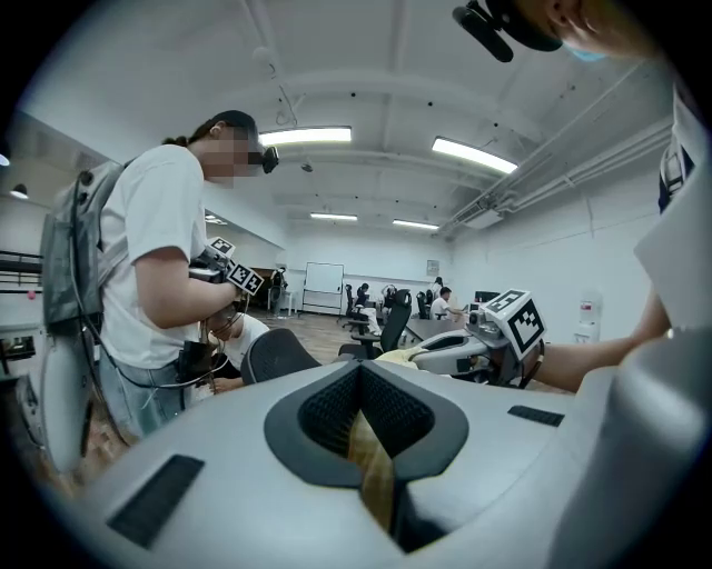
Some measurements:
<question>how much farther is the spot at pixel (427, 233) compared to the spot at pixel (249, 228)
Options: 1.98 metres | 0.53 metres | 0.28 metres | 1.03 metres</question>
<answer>1.98 metres</answer>
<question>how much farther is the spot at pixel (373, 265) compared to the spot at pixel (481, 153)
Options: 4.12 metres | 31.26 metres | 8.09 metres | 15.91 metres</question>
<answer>4.12 metres</answer>
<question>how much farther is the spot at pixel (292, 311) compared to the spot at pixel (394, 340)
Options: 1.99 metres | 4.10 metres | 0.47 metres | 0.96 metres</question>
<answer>4.10 metres</answer>
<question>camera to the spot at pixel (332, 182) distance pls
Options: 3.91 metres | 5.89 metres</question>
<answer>3.91 metres</answer>
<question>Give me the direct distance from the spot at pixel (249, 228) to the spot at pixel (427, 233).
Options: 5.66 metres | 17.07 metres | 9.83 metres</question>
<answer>5.66 metres</answer>
